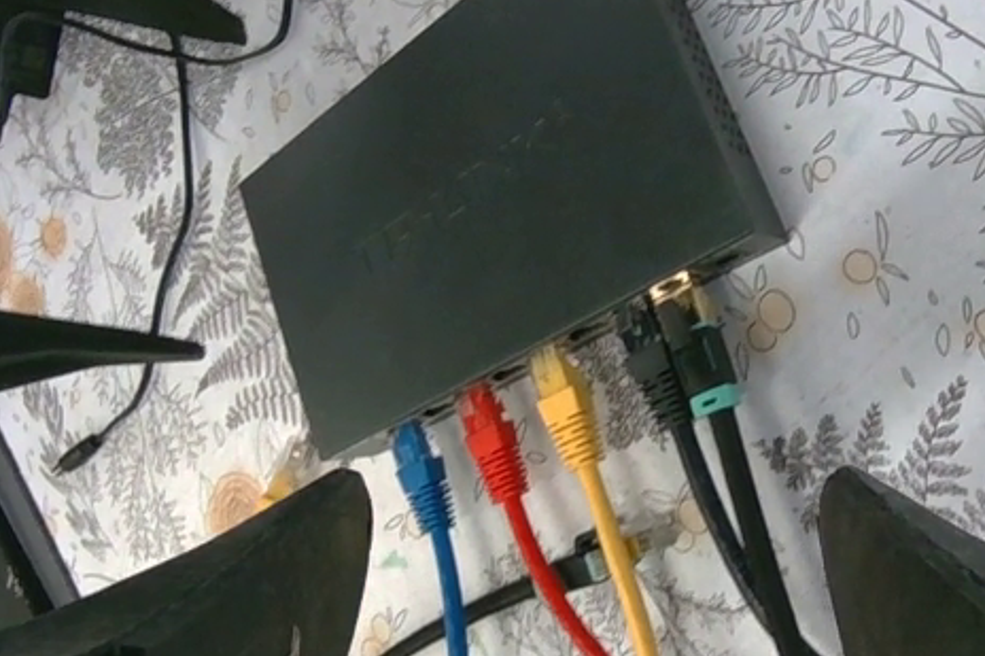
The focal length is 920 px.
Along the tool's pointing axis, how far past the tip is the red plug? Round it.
~7 centimeters

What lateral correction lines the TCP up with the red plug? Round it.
left 3 centimeters

